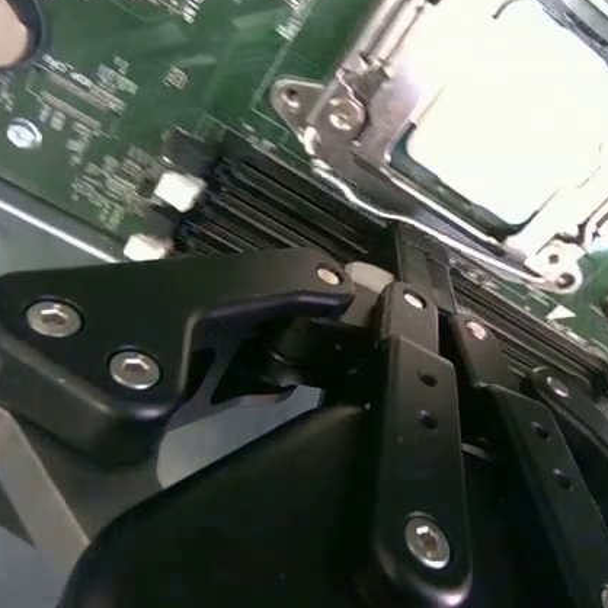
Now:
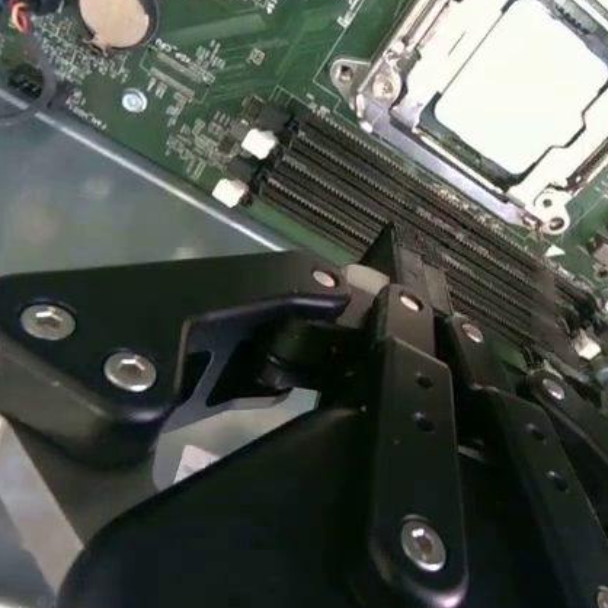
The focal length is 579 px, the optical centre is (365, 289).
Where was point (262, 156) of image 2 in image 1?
[184, 207]
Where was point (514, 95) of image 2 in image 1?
[510, 126]
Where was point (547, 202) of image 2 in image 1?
[553, 257]
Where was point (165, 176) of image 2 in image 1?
[72, 227]
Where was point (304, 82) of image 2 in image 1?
[240, 109]
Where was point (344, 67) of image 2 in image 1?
[290, 90]
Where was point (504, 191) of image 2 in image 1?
[499, 242]
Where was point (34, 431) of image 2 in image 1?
on the gripper
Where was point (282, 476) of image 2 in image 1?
on the gripper
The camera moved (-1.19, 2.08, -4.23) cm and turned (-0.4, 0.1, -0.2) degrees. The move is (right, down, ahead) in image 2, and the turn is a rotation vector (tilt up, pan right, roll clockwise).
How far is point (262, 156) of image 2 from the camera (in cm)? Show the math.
Same point in image 1: (184, 207)
Lens distortion: small
Corrected for the turn = (184, 207) rotated by (0.4, -0.1, 0.2) degrees = (183, 202)
Parallax in x = 183 − 262 = -79 px
Pixels from centre = 183 − 365 = -182 px
Depth = (focal length × move right − pixels from centre × move ahead) / parallax = (579 × (-1.19) − (-182) × (-4.23)) / (-79) = (-689.01 − 769.86) / (-79) = -1458.87 / (-79) = 18.5 cm
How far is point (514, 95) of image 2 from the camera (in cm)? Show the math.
Same point in image 1: (510, 126)
Lens distortion: small
Corrected for the turn = (510, 126) rotated by (0.4, -0.1, 0.2) degrees = (510, 122)
Parallax in y = 122 − 95 = 27 px
Pixels from centre = 122 − 289 = -167 px
Depth = (focal length × move down − pixels from centre × move ahead) / parallax = (579 × 2.08 − (-167) × (-4.23)) / 27 = (1204.32 − 706.41) / 27 = 497.91 / 27 = 18.4 cm
